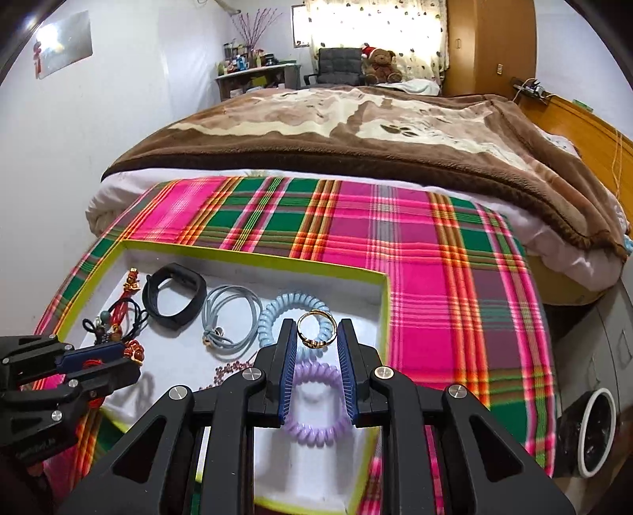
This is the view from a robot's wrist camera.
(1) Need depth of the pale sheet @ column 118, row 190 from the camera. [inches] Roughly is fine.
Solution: I'd estimate 19 in.
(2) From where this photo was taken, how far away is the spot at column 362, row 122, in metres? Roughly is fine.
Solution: About 0.75 m from the camera.
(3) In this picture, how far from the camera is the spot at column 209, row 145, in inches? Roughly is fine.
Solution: Approximately 19 in.
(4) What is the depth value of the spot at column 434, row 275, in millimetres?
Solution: Roughly 193 mm.
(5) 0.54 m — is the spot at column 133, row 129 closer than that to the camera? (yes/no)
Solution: No.
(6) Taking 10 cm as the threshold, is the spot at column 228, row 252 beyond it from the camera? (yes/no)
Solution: Yes.
